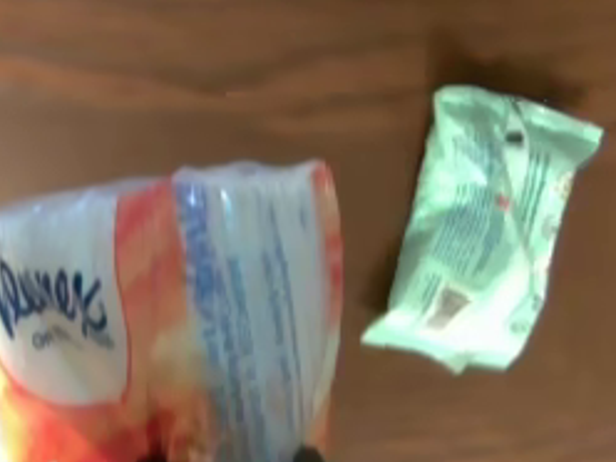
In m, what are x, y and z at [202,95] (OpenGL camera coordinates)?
(-0.047, 0.059, -0.350)

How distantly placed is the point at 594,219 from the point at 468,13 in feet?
0.407

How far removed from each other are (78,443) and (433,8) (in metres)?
0.318

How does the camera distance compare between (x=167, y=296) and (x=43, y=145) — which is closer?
(x=167, y=296)

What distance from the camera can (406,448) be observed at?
1.363 ft

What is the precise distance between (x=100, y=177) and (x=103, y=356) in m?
0.266

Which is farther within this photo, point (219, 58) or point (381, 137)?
point (381, 137)

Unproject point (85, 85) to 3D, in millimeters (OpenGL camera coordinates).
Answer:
(-95, 62, -334)

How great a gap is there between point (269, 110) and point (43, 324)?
0.905ft

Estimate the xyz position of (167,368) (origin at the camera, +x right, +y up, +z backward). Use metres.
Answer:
(-0.015, -0.015, -0.085)

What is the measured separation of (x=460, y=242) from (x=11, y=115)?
20.7cm

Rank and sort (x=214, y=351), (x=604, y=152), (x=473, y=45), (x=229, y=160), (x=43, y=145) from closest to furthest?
(x=214, y=351), (x=43, y=145), (x=229, y=160), (x=473, y=45), (x=604, y=152)

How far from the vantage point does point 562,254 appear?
16.48 inches

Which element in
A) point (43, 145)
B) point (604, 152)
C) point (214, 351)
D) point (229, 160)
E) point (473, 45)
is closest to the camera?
point (214, 351)

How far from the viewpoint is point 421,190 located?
38.0 cm

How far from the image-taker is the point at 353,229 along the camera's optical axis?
382 millimetres

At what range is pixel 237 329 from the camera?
85mm

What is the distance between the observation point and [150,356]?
8.6 cm

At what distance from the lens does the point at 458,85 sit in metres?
0.384

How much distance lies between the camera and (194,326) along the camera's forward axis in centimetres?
8.3

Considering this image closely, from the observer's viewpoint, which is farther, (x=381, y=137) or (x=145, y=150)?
(x=381, y=137)

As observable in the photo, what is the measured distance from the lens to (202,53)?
1.137ft

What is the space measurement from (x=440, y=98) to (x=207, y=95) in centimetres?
10.6
